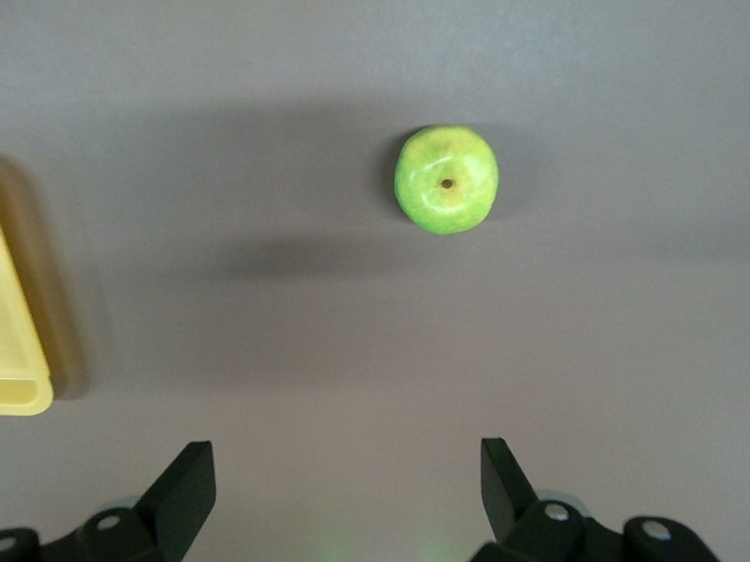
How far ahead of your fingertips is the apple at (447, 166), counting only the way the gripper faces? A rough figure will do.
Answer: 0.16 m
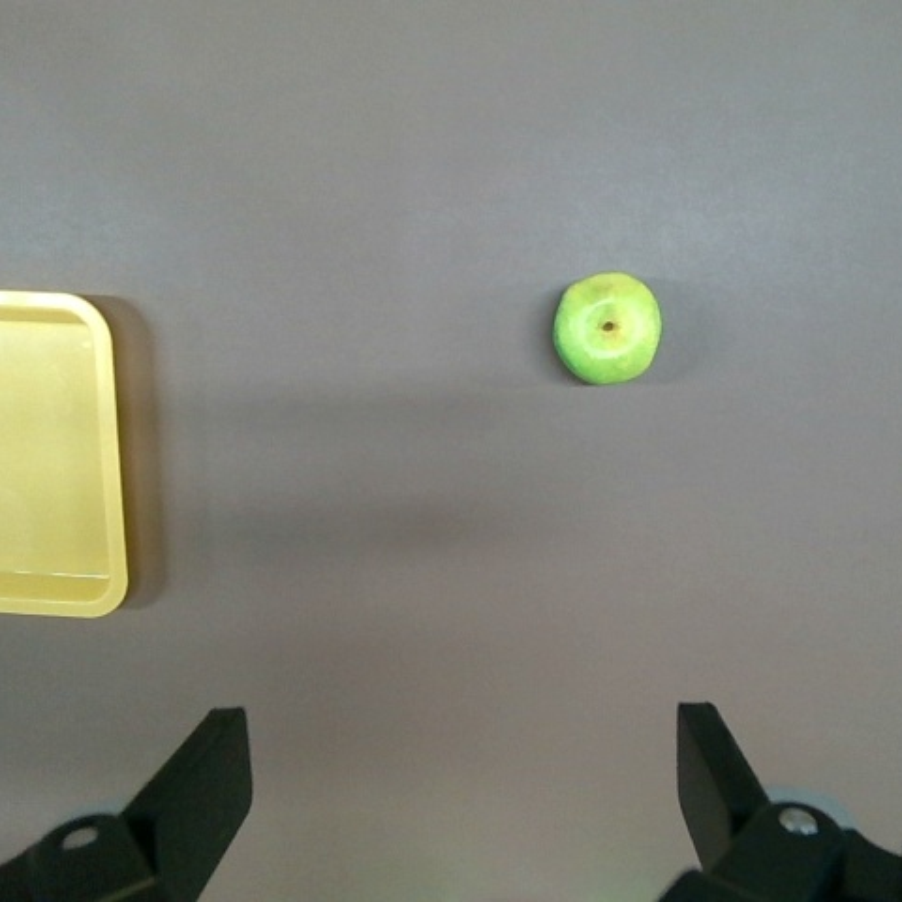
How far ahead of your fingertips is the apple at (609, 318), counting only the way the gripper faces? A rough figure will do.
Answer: 0.35 m
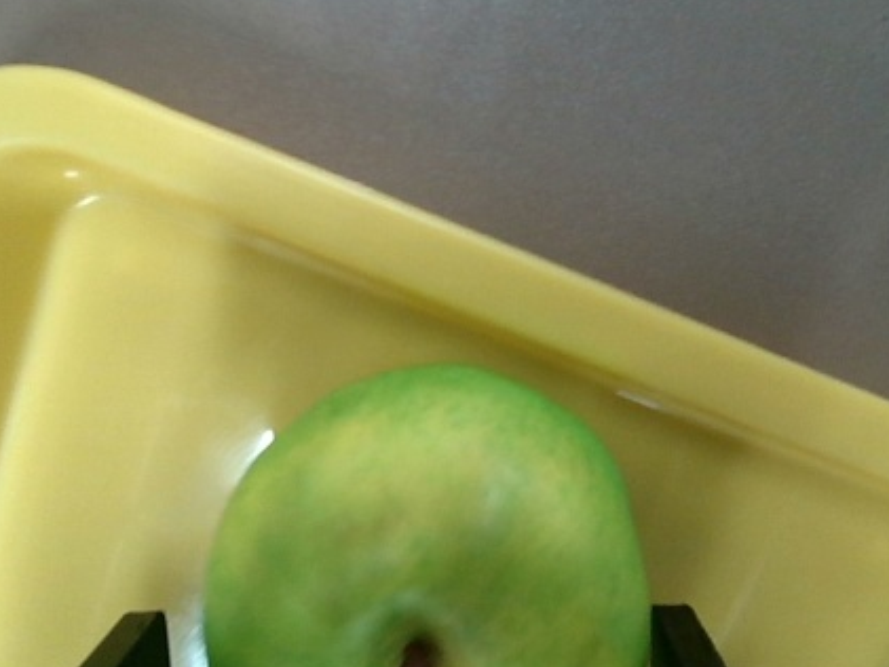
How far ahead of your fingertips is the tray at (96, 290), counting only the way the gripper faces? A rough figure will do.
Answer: 0.02 m
